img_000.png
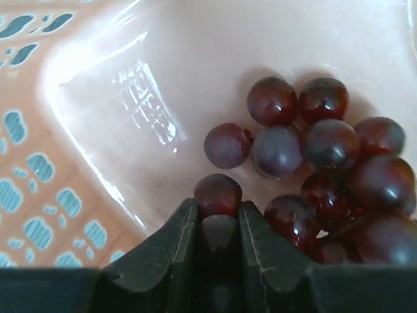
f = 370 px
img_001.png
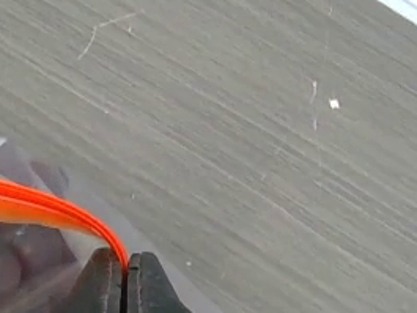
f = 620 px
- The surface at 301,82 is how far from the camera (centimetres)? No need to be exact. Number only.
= 45
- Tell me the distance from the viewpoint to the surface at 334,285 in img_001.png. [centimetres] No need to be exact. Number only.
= 40
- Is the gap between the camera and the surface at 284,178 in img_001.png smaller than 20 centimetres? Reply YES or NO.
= NO
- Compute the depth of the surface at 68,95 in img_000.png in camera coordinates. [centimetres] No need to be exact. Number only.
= 18
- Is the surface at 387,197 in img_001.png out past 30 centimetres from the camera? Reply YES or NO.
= YES
